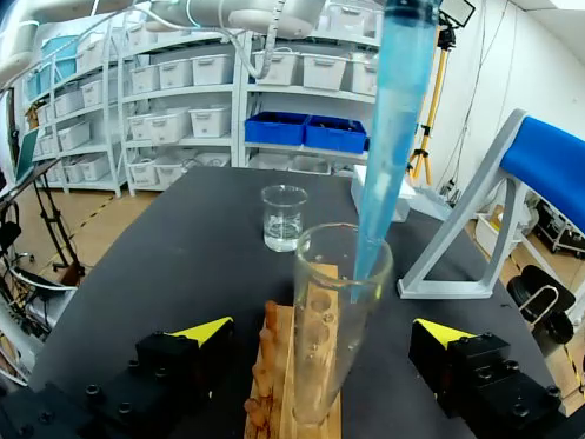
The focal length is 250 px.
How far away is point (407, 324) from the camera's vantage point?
26.0 cm

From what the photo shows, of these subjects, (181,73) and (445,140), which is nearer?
(181,73)

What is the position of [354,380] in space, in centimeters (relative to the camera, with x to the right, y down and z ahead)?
(5.7, 15.8, 20.1)

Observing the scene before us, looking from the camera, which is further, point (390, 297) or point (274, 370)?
point (390, 297)

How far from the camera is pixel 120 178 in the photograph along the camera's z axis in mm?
2105

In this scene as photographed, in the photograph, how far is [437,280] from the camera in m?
0.33

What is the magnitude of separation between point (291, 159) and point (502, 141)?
1.96 m

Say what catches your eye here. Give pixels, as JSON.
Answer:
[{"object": "upright test tube", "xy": [326, 313]}]

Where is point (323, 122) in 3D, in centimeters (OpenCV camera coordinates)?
(24.4, -83.4, 201.8)

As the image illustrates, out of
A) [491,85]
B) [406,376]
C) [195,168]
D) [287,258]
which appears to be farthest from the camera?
[491,85]

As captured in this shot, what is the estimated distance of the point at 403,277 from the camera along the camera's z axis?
13.08 inches

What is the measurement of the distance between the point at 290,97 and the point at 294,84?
0.50m

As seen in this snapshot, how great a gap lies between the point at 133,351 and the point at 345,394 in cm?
23.2

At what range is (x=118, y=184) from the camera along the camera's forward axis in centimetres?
204.5

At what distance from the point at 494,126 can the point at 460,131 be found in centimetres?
47.1

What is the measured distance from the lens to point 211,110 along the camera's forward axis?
1652mm

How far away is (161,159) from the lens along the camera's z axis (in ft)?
6.45

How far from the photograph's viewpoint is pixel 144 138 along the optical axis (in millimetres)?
1820
